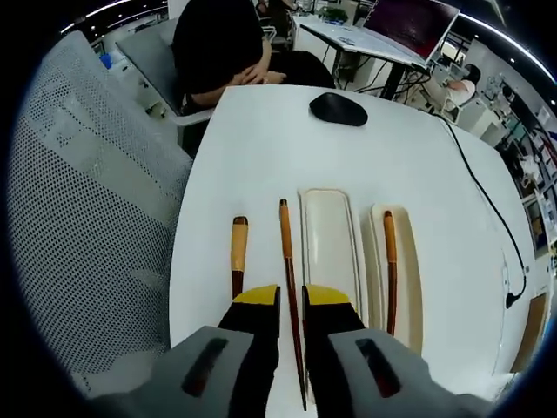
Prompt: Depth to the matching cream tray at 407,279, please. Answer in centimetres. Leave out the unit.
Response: 15.6

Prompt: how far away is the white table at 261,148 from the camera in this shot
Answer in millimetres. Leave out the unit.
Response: 237

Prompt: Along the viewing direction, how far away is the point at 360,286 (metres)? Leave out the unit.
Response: 0.159

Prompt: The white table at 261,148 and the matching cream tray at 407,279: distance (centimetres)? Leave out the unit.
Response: 24.0

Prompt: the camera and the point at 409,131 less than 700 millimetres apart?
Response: yes

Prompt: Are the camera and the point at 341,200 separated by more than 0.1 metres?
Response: yes

